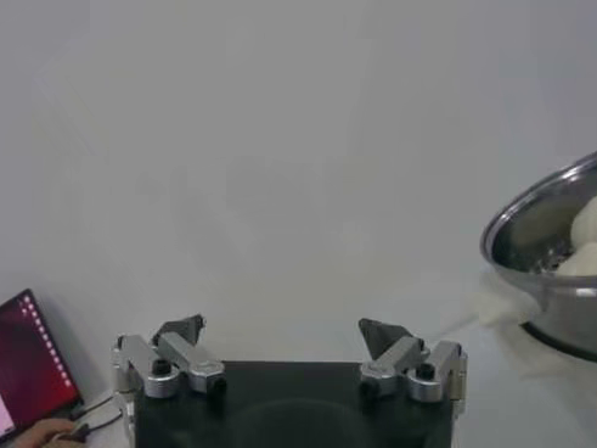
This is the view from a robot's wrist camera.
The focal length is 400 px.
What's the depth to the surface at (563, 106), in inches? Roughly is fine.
Approximately 25 in.
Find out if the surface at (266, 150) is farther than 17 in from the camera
Yes.
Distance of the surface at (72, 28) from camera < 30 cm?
No.
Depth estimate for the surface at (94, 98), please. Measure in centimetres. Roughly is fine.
Approximately 67 cm.
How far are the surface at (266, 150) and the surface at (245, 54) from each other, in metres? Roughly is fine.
Approximately 0.16 m.
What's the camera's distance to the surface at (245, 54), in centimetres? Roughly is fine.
Approximately 65 cm.
